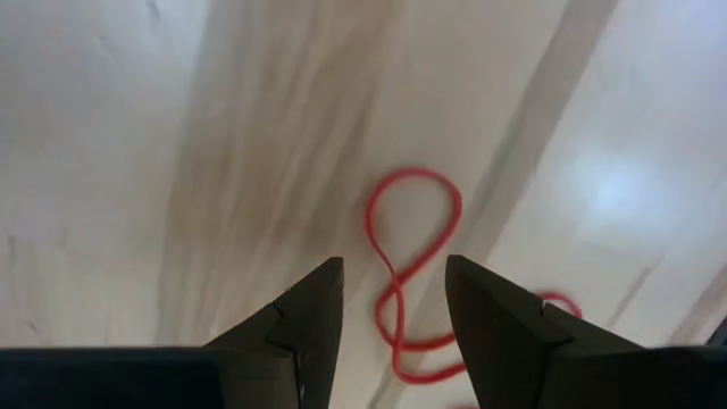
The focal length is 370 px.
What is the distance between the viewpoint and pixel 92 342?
11.5 cm

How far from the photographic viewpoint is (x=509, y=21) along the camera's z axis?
4.06 inches

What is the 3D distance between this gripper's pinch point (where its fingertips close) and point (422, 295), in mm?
26

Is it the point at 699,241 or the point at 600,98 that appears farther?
the point at 699,241

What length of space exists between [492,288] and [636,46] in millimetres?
93

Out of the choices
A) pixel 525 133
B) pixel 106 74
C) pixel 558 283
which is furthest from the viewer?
pixel 558 283

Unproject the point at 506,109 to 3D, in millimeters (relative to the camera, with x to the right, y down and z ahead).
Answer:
(43, -30, 112)

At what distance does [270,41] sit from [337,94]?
0.86 inches

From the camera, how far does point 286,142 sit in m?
0.104

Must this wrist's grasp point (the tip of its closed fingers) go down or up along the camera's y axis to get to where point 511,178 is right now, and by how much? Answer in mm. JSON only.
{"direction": "up", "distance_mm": 29}

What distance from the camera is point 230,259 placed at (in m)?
0.113

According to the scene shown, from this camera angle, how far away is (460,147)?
114mm

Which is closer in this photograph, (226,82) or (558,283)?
(226,82)

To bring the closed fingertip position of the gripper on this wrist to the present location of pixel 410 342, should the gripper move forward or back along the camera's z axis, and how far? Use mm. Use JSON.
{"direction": "forward", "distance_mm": 27}

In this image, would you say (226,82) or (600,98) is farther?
(600,98)

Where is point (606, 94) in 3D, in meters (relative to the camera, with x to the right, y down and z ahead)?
(0.077, -0.036, 0.116)

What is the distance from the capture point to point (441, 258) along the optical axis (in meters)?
0.127

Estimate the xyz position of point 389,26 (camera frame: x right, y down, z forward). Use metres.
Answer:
(0.006, -0.049, 0.098)

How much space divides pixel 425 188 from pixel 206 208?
66 mm

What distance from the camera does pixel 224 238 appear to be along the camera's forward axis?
110 millimetres

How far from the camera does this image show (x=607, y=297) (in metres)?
0.147

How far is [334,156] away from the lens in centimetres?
10.8

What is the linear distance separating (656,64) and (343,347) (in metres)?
0.140

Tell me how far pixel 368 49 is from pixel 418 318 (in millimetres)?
92

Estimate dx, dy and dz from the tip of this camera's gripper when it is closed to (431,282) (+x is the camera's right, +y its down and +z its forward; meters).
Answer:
(0.013, 0.007, 0.020)

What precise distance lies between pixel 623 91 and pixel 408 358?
0.386 ft

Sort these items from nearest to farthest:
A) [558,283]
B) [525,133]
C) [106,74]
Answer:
[106,74], [525,133], [558,283]
